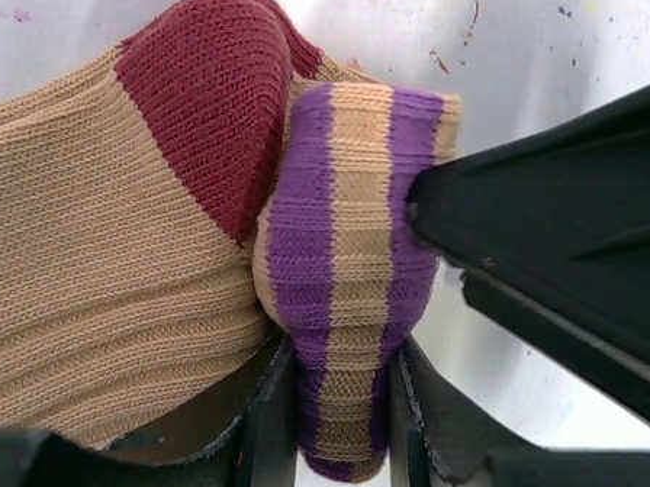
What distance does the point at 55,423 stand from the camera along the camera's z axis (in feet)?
0.41

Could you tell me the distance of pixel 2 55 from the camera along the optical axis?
0.388ft

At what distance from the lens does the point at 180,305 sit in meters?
0.13

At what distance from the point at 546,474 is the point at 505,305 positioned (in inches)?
5.14

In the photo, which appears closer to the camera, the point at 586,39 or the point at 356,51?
the point at 356,51

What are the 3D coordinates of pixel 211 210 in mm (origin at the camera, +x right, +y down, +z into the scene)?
(-23, -7, 119)

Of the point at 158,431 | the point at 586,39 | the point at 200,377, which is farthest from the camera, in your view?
the point at 586,39

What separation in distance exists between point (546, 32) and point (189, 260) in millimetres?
132

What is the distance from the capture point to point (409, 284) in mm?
118

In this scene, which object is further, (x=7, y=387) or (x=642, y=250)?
(x=7, y=387)

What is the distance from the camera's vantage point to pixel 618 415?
230mm

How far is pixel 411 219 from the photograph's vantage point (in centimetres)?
11.3

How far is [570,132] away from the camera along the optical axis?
0.329ft

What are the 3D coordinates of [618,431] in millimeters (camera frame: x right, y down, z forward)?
(128, 82, 233)

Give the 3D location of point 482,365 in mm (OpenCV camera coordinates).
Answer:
(54, 42, 191)

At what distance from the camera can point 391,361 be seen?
4.79 inches

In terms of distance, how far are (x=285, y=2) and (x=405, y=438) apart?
0.11 meters

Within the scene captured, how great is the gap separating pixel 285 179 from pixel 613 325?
0.07 metres

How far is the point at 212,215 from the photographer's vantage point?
12.0 cm

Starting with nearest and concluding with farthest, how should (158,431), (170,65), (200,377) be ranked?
1. (158,431)
2. (170,65)
3. (200,377)

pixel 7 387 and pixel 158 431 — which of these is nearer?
pixel 158 431

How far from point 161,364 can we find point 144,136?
0.168 ft

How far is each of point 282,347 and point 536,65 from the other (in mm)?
122
